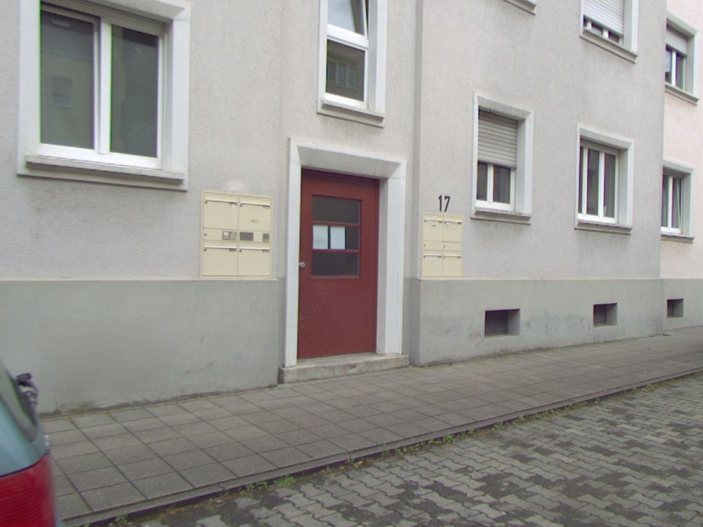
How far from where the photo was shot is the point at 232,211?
6061mm

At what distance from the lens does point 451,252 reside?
802 cm

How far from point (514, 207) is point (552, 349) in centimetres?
218

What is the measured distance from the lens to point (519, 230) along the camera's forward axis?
29.3ft

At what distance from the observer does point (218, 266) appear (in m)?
5.97

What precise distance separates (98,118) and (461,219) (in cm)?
461

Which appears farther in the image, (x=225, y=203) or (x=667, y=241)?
(x=667, y=241)

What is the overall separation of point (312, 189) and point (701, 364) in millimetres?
6049

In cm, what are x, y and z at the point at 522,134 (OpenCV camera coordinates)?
(259, -188, 909)

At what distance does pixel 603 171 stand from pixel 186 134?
7.93 m

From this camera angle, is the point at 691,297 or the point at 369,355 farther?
the point at 691,297

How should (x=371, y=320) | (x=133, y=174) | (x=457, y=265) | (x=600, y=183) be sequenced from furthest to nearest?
1. (x=600, y=183)
2. (x=457, y=265)
3. (x=371, y=320)
4. (x=133, y=174)

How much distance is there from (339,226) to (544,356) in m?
3.58

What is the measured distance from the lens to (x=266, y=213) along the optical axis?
6304 mm

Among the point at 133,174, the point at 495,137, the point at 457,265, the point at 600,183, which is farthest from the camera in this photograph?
the point at 600,183

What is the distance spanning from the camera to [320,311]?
7103 millimetres

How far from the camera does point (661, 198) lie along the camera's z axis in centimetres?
1169

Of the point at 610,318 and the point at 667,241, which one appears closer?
the point at 610,318

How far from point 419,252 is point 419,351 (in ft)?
3.97

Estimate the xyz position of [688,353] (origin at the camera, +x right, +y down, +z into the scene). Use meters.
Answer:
(5.31, 1.37, 9.36)

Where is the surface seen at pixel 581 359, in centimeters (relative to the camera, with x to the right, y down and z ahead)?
(329, 132, 856)

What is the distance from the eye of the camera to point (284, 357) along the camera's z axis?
6548 mm

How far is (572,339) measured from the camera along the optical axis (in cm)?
971
